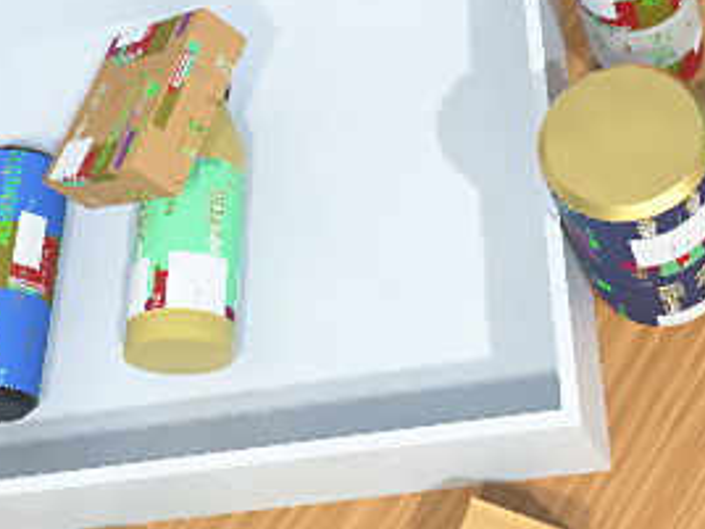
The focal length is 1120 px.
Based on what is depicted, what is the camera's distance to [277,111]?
24.13 inches

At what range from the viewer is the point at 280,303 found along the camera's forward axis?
56.6 centimetres

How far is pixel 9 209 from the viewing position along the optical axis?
0.59m

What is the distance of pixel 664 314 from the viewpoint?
1.562 feet

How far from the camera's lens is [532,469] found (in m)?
0.48

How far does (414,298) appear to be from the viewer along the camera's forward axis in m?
0.54

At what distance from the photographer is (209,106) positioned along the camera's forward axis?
1.755ft
